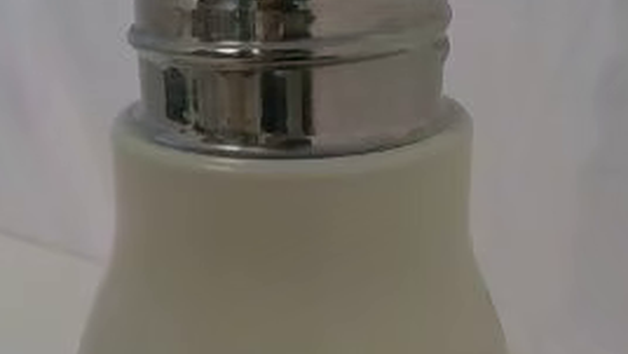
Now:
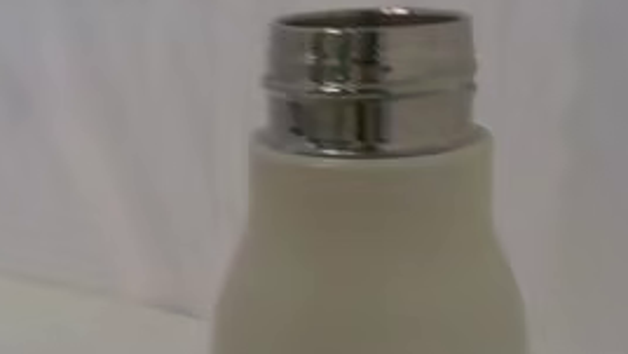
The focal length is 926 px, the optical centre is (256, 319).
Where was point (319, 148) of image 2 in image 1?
[212, 142]
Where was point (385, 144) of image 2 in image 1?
[311, 135]
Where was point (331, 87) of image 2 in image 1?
[226, 47]
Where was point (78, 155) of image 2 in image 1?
[37, 85]
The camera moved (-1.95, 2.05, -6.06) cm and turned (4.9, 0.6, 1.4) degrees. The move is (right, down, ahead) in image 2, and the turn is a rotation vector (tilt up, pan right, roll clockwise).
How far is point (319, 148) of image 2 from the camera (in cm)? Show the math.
Match in image 1: (212, 142)
Lens distortion: small
Corrected for the turn = (212, 142) rotated by (-4.9, -0.6, -1.4) degrees = (200, 224)
Disparity in x = 200 - 319 = -119 px
Pixels from centre = 200 - 256 = -56 px
Depth = (focal length · move right - pixels from centre · move ahead) / disparity = (926 · (-1.95) - (-56) · (-6.06)) / (-119) = (-1805.7 - 339.36) / (-119) = -2145.06 / (-119) = 18.0 cm
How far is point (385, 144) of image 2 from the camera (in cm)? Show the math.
Match in image 1: (311, 135)
Lens distortion: small
Corrected for the turn = (311, 135) rotated by (-4.9, -0.6, -1.4) degrees = (297, 215)
Disparity in x = 297 - 385 = -88 px
Pixels from centre = 297 - 256 = 41 px
Depth = (focal length · move right - pixels from centre · move ahead) / disparity = (926 · (-1.95) - 41 · (-6.06)) / (-88) = (-1805.7 - (-248.46)) / (-88) = -1557.24 / (-88) = 17.7 cm
